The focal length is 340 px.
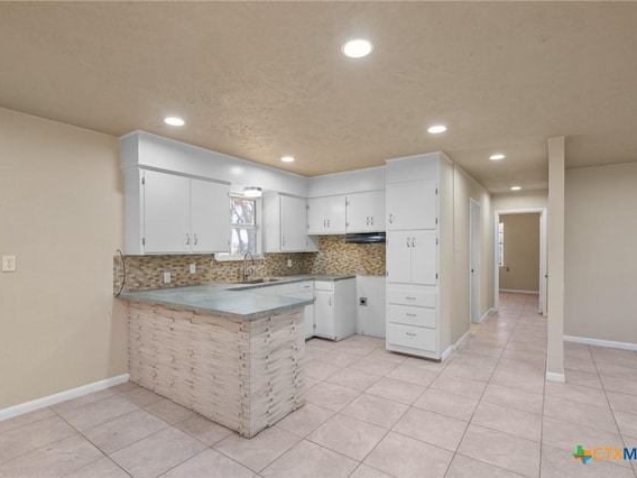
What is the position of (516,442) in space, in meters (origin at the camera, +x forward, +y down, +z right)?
(2.36, 1.38, 1.34)

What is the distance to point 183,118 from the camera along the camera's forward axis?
2828mm

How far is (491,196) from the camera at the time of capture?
7123 mm

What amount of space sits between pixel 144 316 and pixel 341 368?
209cm

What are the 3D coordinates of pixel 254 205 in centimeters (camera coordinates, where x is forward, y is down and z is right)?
(504, -49, -96)

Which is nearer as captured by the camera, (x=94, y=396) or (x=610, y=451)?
(x=610, y=451)

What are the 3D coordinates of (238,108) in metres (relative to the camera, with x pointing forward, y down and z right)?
(2.65, -1.02, -0.63)

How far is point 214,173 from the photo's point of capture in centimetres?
383

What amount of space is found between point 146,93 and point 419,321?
3.55 m

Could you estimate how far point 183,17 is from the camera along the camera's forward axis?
1.58 metres

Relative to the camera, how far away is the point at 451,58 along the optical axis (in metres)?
1.97

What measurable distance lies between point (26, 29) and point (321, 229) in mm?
3986

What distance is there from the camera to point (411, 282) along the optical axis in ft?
13.5

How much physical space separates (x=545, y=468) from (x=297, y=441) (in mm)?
1526

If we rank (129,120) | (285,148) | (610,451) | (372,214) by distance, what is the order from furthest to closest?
(372,214)
(285,148)
(129,120)
(610,451)

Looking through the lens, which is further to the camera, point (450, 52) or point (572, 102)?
point (572, 102)

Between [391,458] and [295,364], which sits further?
[295,364]

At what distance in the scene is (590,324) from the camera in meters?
4.84

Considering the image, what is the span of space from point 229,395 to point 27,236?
209cm

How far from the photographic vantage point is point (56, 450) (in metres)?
2.21

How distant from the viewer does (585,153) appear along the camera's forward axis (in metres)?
4.05

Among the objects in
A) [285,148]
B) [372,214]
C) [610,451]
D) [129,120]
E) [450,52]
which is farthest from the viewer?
[372,214]

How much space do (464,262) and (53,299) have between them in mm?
4882
